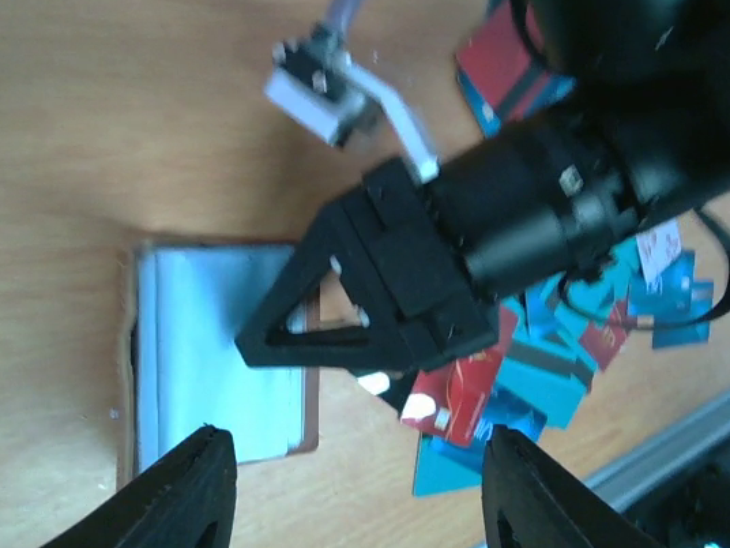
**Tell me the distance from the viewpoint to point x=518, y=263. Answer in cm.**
17.1 centimeters

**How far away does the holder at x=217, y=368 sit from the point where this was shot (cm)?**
22.5 centimeters

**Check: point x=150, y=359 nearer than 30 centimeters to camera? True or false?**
True

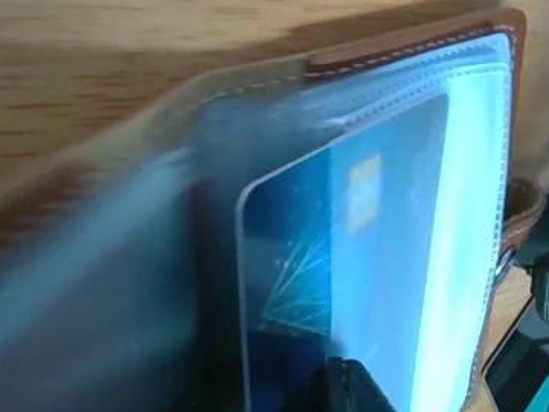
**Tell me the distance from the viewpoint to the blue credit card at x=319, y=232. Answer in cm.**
8.6 centimeters

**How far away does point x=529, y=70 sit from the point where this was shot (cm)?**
13.7 centimeters

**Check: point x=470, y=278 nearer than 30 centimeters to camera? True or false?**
True

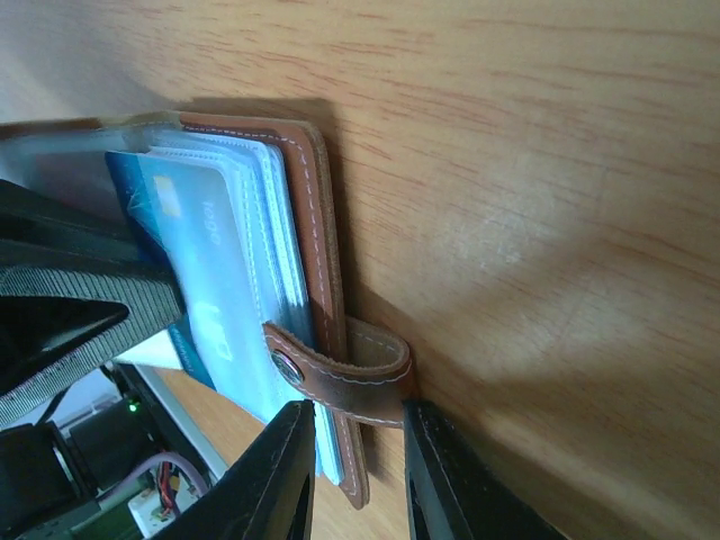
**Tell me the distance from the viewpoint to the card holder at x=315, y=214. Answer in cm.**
8.3 centimeters

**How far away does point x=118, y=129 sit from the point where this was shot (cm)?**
12.3 centimeters

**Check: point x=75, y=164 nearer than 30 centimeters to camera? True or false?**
True

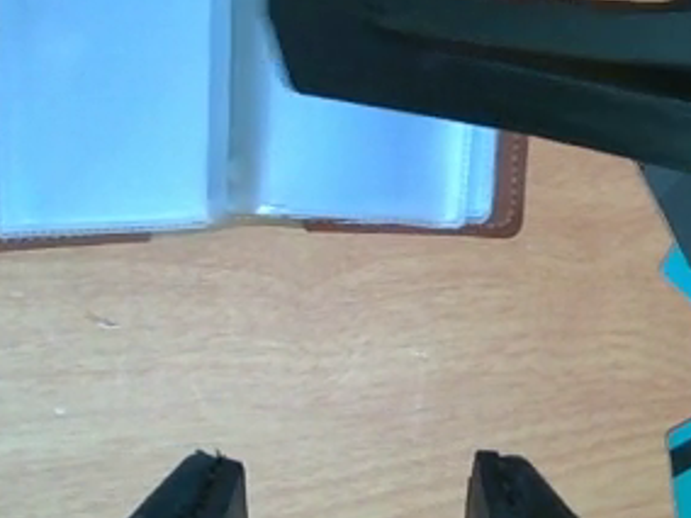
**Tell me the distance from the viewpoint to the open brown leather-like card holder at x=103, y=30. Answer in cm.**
21.5 centimeters

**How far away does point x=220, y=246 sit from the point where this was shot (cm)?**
25.6 centimeters

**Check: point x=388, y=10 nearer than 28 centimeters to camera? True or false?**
True

